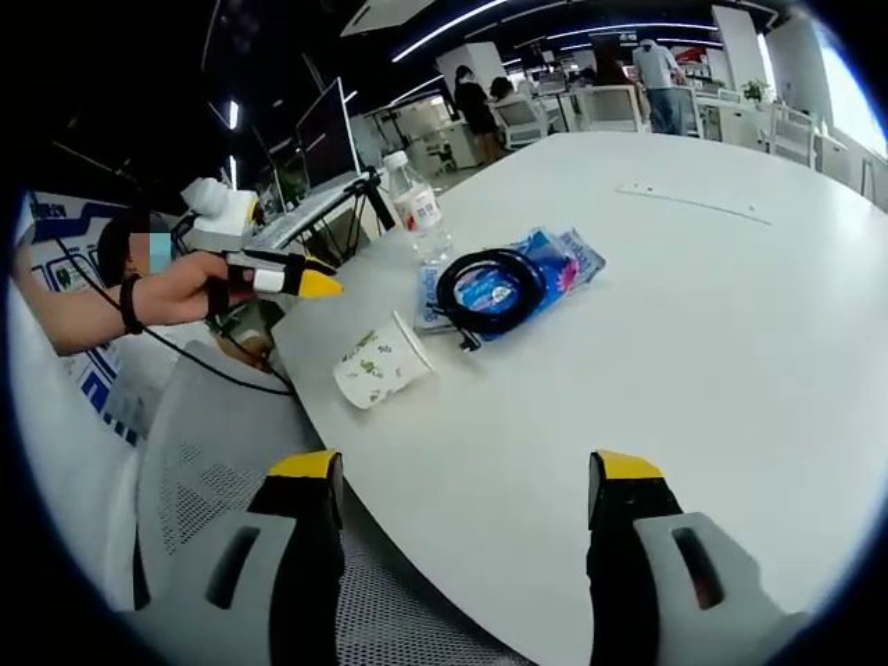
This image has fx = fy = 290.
> Please identify which of the bottle and the white strip at (x=439, y=77) is nearest the camera.
The bottle.
> will need to grip the paper cup, how wide is it
5.5 cm.
> What's the spatial distance between the white strip at (x=439, y=77) and the bottle at (x=411, y=193)?
539.7 cm.
> camera to the paper cup distance pls
24.4 cm.
